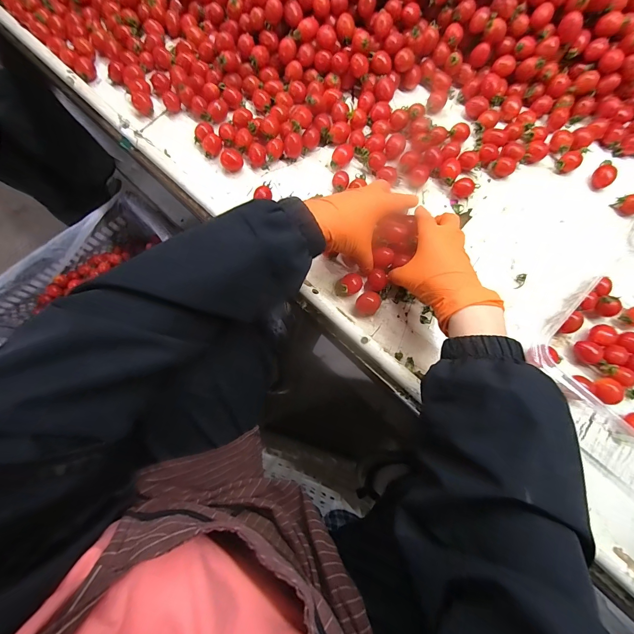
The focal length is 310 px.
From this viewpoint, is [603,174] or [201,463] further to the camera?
[603,174]

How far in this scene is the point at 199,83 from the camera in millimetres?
442

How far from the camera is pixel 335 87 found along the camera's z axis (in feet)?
1.45

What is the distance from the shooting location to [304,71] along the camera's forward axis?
17.37 inches

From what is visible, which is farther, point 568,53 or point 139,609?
point 568,53

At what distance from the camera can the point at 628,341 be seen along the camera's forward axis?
0.35m

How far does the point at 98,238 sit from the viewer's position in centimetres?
67.1

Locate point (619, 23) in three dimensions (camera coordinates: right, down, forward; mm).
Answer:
(382, -370, 392)

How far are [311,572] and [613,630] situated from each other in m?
0.72

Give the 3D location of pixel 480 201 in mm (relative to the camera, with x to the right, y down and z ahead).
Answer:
(221, -156, 420)

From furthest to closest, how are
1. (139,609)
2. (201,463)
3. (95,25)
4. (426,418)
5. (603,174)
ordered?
1. (95,25)
2. (603,174)
3. (201,463)
4. (426,418)
5. (139,609)

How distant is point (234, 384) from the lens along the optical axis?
0.37 m

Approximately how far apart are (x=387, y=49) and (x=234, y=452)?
22.73 inches

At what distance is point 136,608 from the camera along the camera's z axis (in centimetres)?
17.8

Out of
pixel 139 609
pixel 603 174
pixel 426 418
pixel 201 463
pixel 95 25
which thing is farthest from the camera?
pixel 95 25

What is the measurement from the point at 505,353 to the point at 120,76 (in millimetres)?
610

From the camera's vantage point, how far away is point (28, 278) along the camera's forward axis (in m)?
0.63

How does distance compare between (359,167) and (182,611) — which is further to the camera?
(359,167)

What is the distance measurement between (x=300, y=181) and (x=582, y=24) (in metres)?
0.40

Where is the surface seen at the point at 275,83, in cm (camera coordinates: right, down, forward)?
(-6.0, -33.6, 44.6)

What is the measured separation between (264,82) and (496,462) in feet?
1.76

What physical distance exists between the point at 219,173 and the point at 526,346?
17.89 inches

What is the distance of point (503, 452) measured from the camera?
0.676 ft
